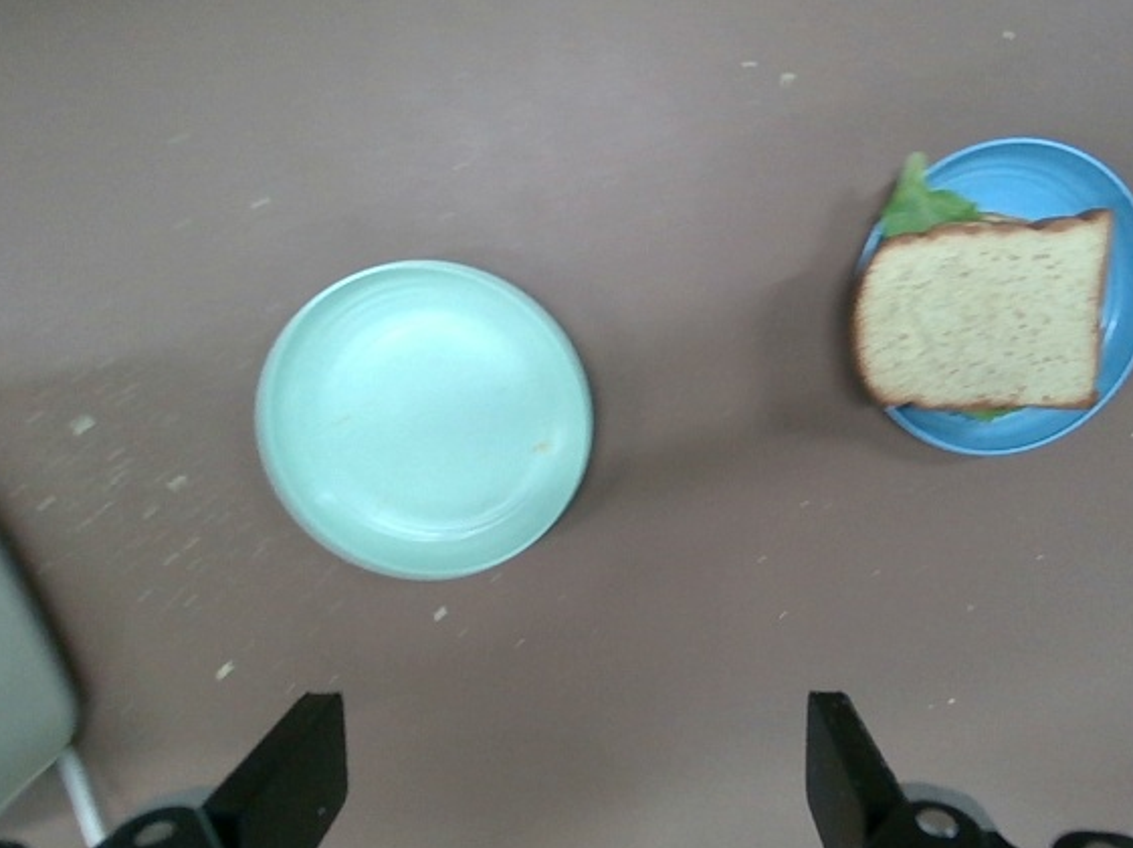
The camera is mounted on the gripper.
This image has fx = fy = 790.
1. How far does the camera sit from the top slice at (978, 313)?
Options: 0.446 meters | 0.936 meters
0.446 meters
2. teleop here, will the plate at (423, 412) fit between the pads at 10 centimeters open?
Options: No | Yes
No
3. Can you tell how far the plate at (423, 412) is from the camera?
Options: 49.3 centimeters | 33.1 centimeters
49.3 centimeters
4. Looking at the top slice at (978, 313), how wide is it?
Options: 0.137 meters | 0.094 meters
0.137 meters
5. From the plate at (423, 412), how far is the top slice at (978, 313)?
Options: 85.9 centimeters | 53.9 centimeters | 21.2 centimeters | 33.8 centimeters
33.8 centimeters
